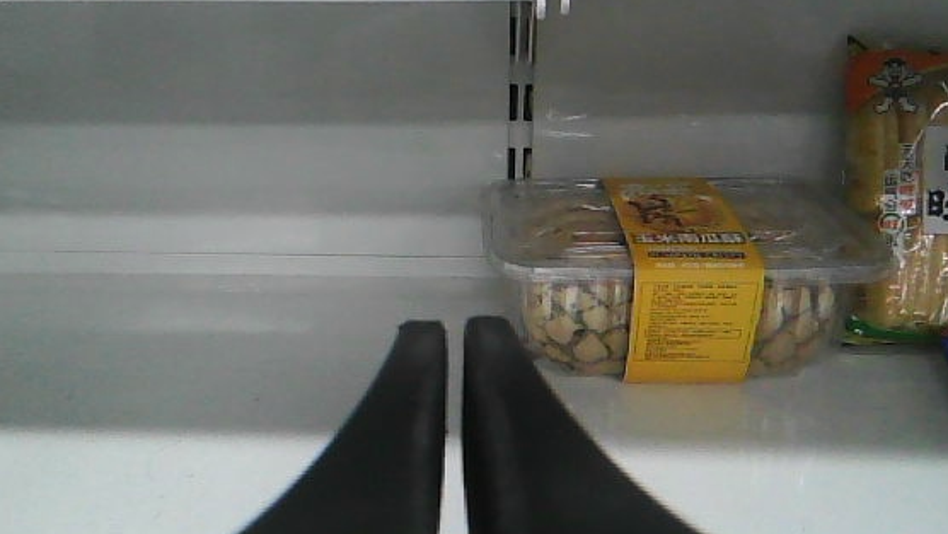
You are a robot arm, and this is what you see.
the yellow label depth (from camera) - 483 mm
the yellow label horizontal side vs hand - right
